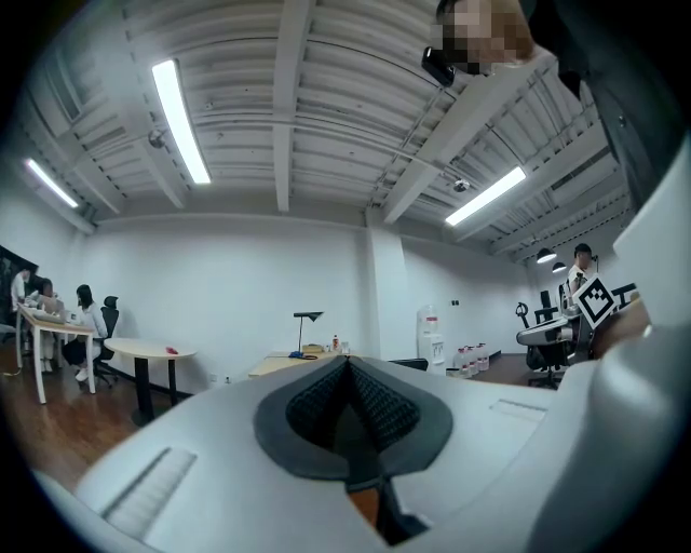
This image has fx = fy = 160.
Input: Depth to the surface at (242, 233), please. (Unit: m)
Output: 2.14
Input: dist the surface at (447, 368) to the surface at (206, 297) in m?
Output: 3.91
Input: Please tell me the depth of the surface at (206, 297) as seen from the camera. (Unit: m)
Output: 1.77
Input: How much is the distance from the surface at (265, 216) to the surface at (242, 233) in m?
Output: 0.43
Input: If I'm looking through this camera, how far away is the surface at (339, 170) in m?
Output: 2.03
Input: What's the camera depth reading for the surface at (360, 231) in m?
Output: 2.72
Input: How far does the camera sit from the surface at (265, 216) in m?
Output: 2.23
